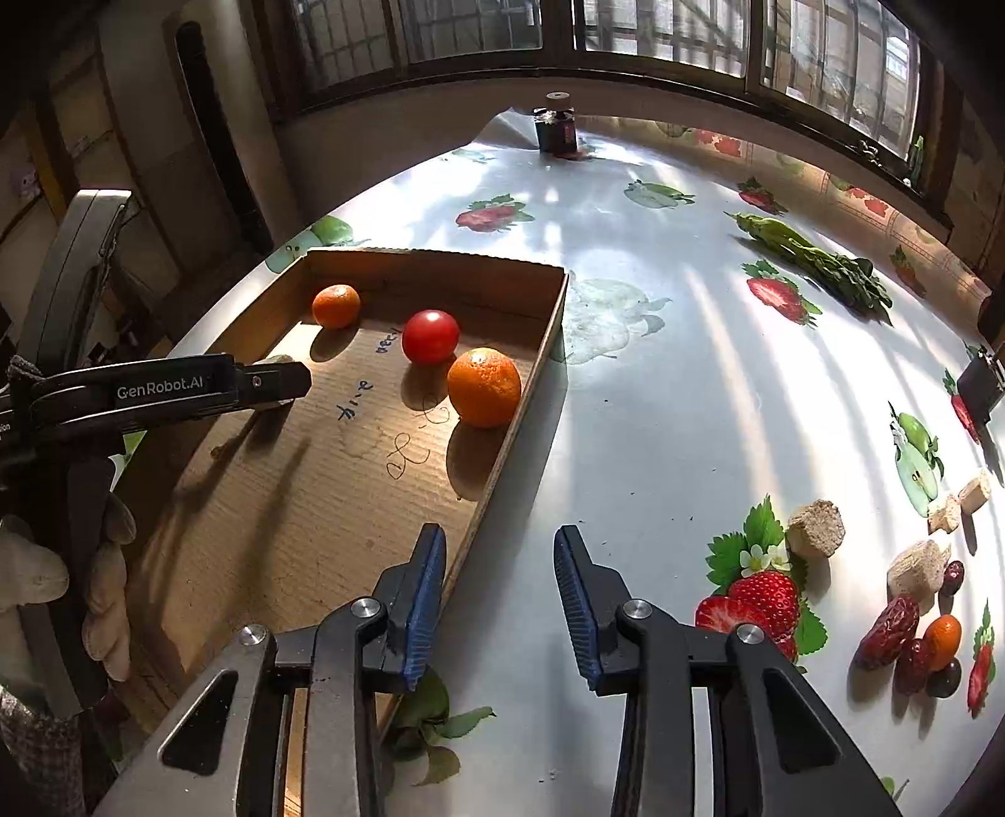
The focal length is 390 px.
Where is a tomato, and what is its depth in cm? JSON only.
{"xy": [431, 337], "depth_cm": 19.1}
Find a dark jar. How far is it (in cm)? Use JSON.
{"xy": [556, 129], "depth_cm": 40.3}
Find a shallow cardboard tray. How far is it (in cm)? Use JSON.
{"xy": [302, 491], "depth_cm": 17.0}
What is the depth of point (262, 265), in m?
0.269
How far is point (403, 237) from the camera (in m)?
0.309
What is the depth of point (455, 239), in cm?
29.5
